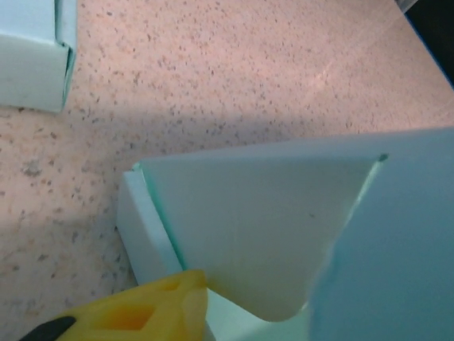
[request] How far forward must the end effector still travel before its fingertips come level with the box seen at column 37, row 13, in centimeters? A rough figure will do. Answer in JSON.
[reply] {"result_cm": 7}
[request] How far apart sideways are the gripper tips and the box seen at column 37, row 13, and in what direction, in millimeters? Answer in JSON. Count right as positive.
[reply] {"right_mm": -91}
